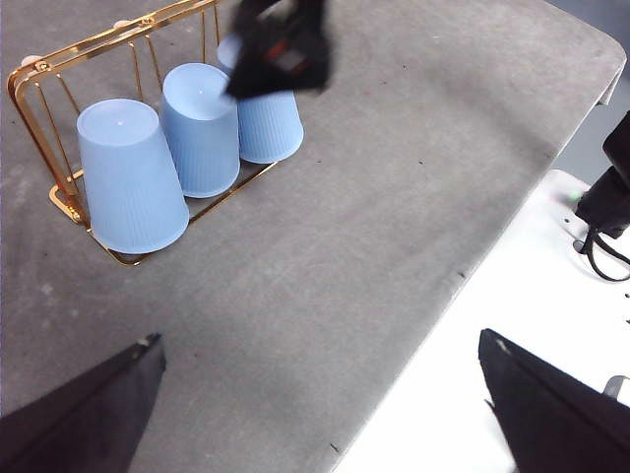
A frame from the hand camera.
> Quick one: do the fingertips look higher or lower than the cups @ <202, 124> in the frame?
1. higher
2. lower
2. lower
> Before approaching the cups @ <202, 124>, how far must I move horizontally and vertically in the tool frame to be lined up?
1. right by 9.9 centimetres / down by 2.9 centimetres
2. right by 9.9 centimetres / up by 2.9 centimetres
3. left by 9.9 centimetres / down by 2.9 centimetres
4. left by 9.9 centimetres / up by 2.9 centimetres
4. left by 9.9 centimetres / up by 2.9 centimetres
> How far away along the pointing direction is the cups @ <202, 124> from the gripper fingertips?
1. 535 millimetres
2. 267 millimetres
2. 267 millimetres
